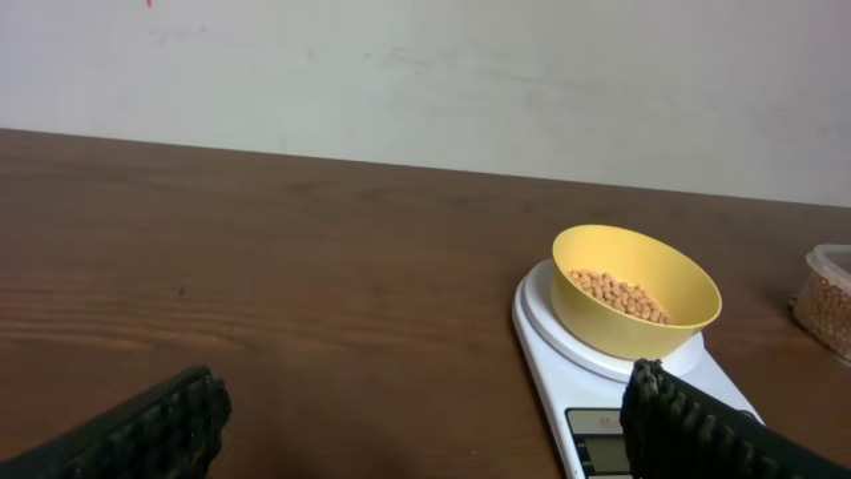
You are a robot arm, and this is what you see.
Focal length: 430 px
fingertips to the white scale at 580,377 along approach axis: 15.4 centimetres
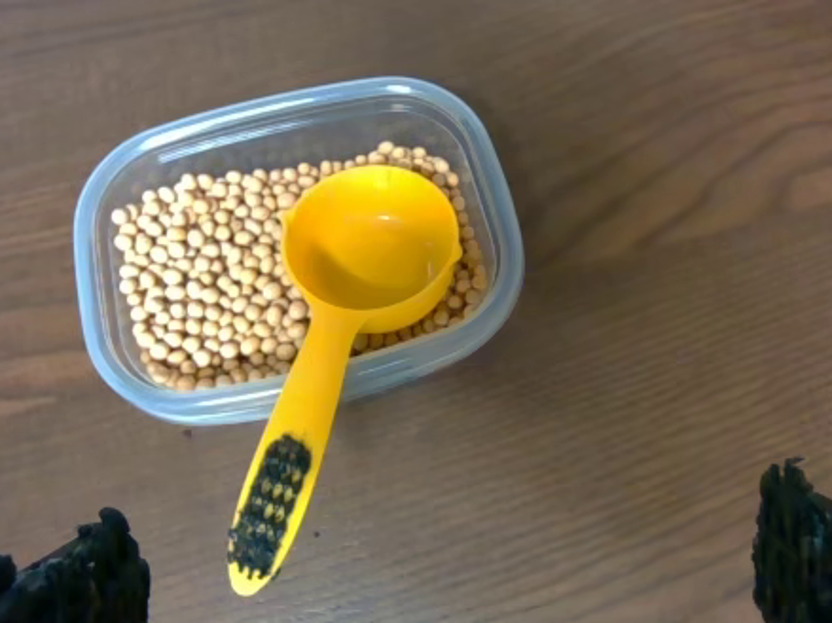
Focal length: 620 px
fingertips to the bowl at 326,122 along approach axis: 18.8 centimetres
